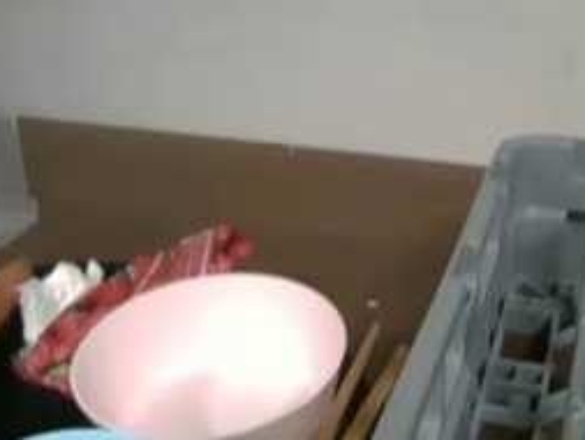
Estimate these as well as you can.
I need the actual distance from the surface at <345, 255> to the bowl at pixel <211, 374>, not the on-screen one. 15.5 centimeters
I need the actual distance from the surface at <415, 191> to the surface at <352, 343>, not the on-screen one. 20.9 centimeters
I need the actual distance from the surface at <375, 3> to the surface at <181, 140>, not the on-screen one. 23.2 centimeters
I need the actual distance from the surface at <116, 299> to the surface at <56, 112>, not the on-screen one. 42.7 centimeters
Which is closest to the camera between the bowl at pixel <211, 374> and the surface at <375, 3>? the bowl at pixel <211, 374>
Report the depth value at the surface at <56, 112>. 79.2 centimeters
